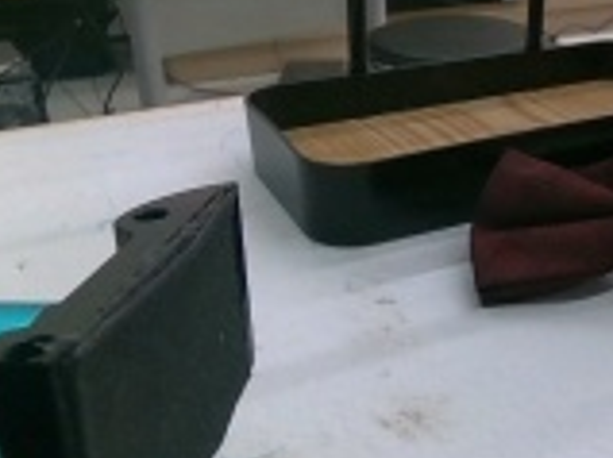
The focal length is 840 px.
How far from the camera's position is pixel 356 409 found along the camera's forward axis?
213 mm

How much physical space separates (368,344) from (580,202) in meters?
0.08

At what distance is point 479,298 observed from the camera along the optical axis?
246 mm

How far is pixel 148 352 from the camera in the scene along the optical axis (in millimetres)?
83

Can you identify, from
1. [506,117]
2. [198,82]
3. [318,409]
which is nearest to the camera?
[318,409]

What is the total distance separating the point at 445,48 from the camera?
1359 mm

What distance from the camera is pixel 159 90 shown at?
1.89 meters

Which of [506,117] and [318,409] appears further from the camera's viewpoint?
[506,117]

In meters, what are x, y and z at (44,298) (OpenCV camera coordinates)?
(-0.076, 0.021, 0.277)

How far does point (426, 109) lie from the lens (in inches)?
14.97

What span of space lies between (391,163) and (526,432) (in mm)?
109

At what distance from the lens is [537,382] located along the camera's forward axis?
21.4 centimetres

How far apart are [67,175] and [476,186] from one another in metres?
0.17

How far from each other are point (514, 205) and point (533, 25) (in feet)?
0.52

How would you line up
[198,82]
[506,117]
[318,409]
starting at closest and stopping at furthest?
[318,409] → [506,117] → [198,82]

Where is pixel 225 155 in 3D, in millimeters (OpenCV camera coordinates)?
(-32, -32, 374)

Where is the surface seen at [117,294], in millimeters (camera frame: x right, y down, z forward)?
(-16, 6, 81)

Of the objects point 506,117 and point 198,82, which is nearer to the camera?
point 506,117

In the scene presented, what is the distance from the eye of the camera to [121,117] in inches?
16.75

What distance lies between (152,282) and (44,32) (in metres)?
2.82

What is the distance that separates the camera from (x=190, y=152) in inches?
14.93

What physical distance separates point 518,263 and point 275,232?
0.10 m
